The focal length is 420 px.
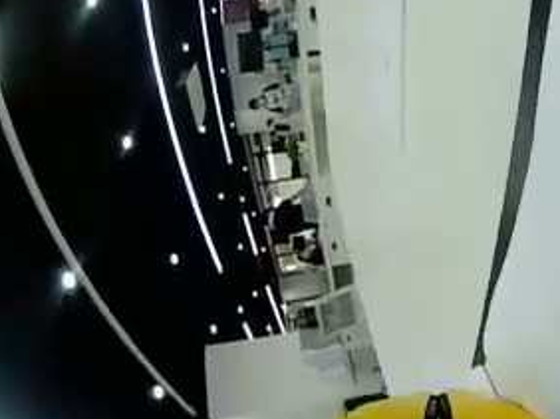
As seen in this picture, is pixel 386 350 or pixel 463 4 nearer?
pixel 463 4

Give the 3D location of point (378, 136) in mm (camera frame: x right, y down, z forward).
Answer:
(65, -50, 274)

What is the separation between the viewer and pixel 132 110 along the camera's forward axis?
14.162 feet

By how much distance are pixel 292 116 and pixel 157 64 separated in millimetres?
2050

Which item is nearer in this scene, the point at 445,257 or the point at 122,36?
the point at 445,257

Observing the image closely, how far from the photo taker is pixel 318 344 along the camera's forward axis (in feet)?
11.883

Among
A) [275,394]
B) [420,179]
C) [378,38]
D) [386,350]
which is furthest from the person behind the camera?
[275,394]

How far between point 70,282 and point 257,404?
229.1cm

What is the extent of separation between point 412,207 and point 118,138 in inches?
170.61

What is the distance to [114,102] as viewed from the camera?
13.251 ft

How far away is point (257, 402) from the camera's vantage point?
13.389 ft

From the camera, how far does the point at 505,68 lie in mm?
83

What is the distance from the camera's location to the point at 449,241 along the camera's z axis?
150 millimetres

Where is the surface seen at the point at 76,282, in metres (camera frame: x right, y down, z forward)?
(-1.611, 0.524, 2.928)

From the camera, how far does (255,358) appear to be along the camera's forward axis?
4.407 meters

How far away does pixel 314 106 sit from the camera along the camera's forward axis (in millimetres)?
2479

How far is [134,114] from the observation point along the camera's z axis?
4.363m

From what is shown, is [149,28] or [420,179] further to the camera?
[149,28]

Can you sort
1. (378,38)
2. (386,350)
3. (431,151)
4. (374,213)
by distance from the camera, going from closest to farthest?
(431,151) → (378,38) → (374,213) → (386,350)

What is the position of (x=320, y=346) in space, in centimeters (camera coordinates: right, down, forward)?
(31.6, 121.3, 360.6)

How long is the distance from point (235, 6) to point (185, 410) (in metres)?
4.399

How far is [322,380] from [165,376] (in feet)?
5.214

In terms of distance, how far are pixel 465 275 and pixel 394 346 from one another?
0.877 ft
